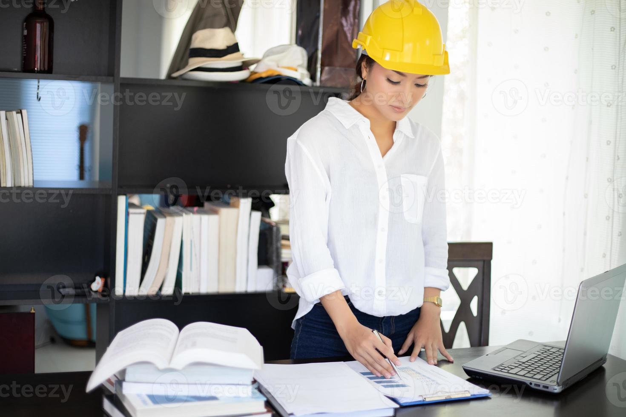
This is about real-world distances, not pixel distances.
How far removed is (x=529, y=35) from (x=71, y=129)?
2.15m

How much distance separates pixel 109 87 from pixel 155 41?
0.37 m

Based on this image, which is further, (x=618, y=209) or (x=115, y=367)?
(x=618, y=209)

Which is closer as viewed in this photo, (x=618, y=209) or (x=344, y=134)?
(x=344, y=134)

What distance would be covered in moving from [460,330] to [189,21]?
6.63 feet

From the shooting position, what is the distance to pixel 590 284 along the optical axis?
48.2 inches

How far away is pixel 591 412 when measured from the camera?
1.20 m

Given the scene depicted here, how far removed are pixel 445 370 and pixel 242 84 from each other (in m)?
1.51

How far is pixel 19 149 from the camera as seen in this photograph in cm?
227

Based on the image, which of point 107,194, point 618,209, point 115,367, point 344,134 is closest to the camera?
point 115,367

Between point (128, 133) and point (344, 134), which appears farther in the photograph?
point (128, 133)

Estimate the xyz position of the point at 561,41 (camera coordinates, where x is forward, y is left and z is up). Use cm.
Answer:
(293, -120, 81)

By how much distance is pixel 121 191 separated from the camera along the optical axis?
2.32 metres

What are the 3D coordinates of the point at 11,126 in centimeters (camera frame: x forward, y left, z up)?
(226, 112, 31)

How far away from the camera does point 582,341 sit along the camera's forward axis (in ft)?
4.34

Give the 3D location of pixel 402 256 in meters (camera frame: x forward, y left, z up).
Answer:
(1.64, -0.24, -0.13)

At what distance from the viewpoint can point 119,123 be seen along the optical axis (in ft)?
8.32

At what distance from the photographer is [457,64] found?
300cm

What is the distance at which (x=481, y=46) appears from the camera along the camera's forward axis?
2926 millimetres

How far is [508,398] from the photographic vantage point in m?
1.25

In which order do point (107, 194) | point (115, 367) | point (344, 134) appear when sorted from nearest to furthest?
point (115, 367), point (344, 134), point (107, 194)

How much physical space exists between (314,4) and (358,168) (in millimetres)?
1350

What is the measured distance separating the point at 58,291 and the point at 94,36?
1059 millimetres
